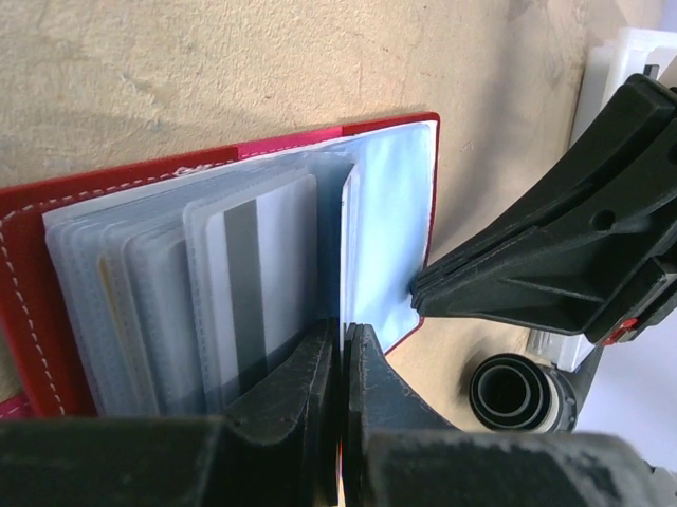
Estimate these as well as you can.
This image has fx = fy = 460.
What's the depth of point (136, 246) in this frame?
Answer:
Its depth is about 8.2 cm.
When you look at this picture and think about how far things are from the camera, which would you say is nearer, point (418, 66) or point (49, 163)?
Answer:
The closer one is point (49, 163).
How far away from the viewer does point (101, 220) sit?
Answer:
8.9 cm from the camera.
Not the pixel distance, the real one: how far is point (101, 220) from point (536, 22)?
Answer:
About 27.3 cm apart.
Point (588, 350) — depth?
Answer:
Roughly 45.7 cm from the viewpoint.
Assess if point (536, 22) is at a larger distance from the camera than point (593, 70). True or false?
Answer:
false
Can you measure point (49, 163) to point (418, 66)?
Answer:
About 13.6 cm.
